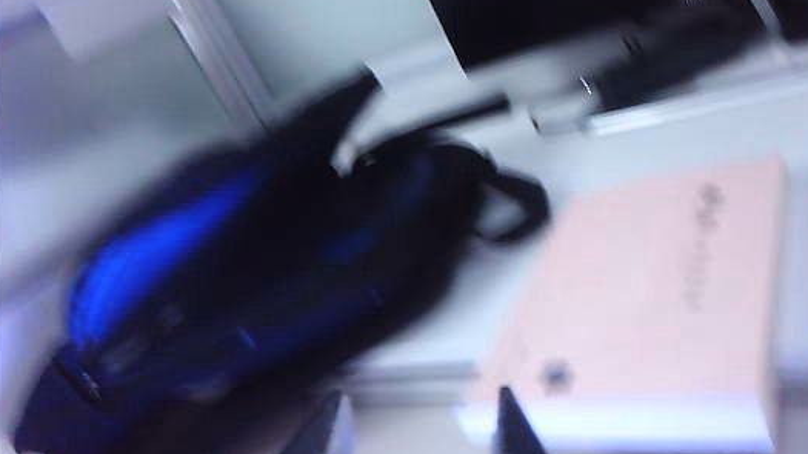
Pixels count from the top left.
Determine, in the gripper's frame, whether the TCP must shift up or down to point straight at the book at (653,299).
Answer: down
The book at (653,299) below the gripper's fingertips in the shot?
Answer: no
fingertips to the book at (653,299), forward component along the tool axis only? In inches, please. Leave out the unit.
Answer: 8.6
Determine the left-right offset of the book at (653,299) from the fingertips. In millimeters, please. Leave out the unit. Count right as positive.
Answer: 93
